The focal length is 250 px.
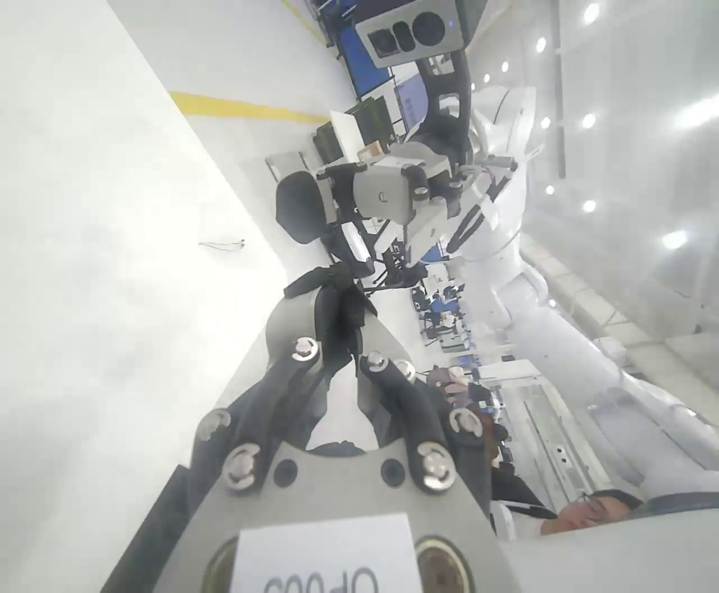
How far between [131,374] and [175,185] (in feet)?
0.932

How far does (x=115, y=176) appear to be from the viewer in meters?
0.316

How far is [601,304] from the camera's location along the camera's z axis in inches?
181.36

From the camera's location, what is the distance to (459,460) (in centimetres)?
6.6

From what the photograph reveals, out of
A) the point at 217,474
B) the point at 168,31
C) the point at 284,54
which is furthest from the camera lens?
the point at 284,54

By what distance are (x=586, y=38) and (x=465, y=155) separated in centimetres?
590.9

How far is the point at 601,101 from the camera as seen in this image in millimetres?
3649

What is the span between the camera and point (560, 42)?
3.928 metres

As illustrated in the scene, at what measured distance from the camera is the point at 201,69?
152.7 centimetres

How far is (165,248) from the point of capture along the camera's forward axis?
13.73 inches

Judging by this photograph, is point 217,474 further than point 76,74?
No

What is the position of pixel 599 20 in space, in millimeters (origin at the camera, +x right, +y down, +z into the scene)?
(3409, -3678, 3355)

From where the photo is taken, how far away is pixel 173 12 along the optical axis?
1.443 metres

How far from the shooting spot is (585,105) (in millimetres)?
3883

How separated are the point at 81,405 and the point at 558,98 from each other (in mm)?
6603

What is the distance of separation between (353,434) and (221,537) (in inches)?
89.42

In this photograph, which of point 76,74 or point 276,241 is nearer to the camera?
point 76,74

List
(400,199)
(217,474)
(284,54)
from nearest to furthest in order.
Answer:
(217,474), (400,199), (284,54)

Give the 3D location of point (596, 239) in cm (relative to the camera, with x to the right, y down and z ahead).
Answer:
(449.4, -98.4, 447.8)

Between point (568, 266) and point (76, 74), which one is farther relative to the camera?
point (568, 266)

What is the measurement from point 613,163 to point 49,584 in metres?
5.977

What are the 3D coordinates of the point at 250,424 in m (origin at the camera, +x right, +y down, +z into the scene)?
(-0.024, 0.033, 0.064)

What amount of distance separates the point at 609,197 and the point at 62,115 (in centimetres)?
601.4
